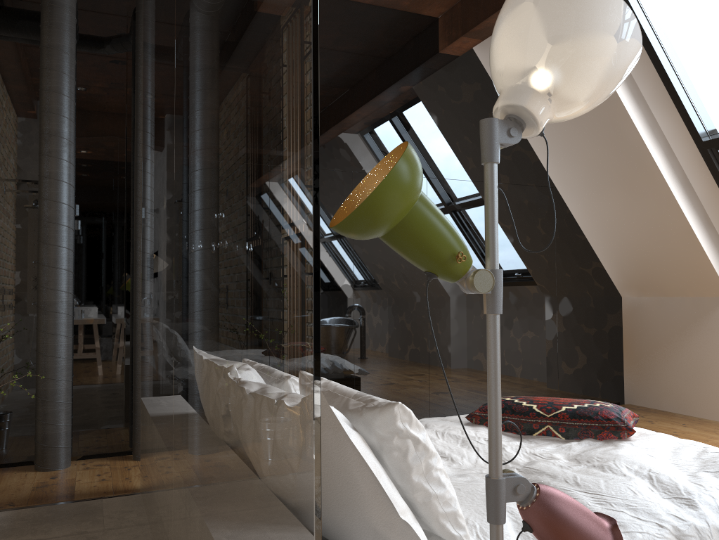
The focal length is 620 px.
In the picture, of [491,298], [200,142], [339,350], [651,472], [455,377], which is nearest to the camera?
[491,298]

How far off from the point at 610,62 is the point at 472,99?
4.49 m

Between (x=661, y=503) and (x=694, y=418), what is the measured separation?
3.76 metres

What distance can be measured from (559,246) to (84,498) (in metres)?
4.28

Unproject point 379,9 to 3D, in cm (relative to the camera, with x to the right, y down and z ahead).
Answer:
(16, -210, 502)

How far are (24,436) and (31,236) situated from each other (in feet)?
4.12

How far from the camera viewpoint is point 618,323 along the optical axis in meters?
5.89

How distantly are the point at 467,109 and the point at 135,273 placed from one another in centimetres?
303

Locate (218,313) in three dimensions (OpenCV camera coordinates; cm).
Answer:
(-30, 9, 135)

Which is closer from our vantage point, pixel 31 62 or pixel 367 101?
pixel 31 62

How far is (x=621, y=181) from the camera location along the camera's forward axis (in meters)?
5.03

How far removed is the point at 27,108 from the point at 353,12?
2491mm

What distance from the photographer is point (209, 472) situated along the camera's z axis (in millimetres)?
1434

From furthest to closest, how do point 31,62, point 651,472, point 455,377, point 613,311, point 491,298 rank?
point 613,311 > point 455,377 > point 31,62 > point 651,472 > point 491,298

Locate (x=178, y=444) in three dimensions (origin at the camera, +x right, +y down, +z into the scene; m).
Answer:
(-0.56, 0.54, 1.93)

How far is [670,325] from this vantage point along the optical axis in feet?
17.8

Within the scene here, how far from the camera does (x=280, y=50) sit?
93 centimetres

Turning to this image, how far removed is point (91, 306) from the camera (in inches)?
161

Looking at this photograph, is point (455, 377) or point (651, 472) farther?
point (455, 377)

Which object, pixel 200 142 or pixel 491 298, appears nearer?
pixel 491 298

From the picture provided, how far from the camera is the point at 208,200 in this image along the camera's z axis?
4.87 feet

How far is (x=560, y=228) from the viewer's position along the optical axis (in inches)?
223

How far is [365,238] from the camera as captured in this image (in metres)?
0.97
